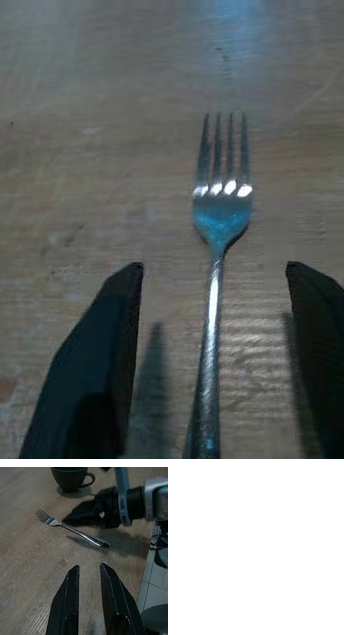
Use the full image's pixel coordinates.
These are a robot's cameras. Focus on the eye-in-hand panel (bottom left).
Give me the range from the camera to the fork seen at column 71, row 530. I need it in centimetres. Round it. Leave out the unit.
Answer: 29
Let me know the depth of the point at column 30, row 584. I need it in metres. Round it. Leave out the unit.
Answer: 0.22
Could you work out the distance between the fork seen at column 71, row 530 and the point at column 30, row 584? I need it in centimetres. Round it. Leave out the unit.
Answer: 13
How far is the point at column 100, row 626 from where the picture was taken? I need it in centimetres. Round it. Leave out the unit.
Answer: 19
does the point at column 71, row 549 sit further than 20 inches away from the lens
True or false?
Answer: false
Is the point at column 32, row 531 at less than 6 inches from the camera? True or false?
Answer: false
